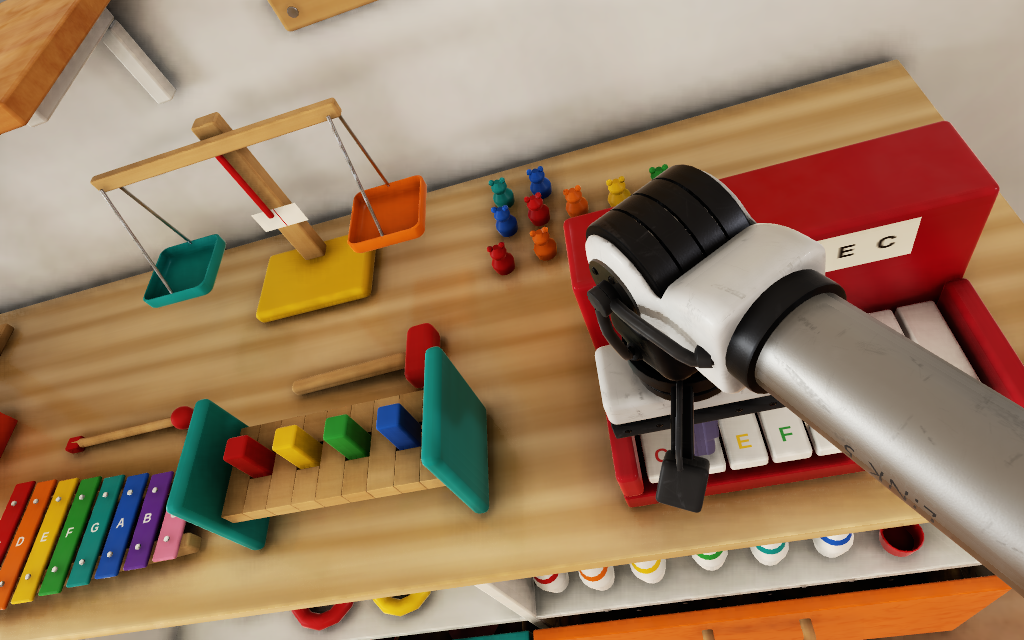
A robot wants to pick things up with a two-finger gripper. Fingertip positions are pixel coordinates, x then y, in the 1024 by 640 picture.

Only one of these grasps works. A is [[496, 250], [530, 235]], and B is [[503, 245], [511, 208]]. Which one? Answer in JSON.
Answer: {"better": "B", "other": "misses"}

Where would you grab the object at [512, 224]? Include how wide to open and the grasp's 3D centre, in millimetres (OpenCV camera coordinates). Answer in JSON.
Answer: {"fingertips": [[488, 229], [526, 224]], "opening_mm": 48, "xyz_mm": [-6, -114, 760]}

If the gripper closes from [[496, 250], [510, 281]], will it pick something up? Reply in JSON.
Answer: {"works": true}

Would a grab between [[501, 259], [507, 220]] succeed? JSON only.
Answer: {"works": false, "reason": "finger_hits_object"}

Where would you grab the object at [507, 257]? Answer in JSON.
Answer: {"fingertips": [[482, 279], [526, 251]]}

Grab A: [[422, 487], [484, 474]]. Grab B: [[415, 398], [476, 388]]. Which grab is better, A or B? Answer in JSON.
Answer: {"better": "B", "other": "off_balance"}

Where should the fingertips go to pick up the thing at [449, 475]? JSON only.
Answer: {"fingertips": [[414, 410], [477, 393]]}

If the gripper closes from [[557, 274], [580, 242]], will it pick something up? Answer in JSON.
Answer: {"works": false, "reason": "misses"}

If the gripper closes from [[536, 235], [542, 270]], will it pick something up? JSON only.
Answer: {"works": true}

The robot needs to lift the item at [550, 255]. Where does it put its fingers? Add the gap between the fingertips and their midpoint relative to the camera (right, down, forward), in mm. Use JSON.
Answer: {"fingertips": [[534, 264], [558, 234]], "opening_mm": 49, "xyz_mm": [40, -81, 719]}

